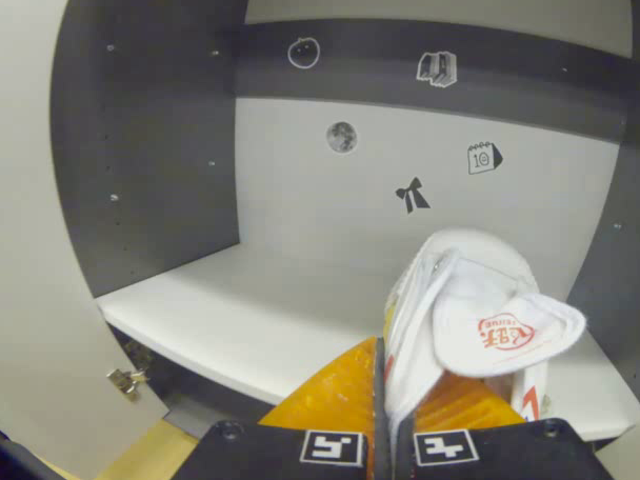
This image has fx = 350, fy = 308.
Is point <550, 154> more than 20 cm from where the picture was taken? Yep.
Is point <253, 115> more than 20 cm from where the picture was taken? Yep.
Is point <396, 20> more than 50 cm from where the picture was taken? Nope.
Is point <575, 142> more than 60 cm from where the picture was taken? Nope.
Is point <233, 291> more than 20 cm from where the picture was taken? Yep.
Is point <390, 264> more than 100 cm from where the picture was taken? Nope.
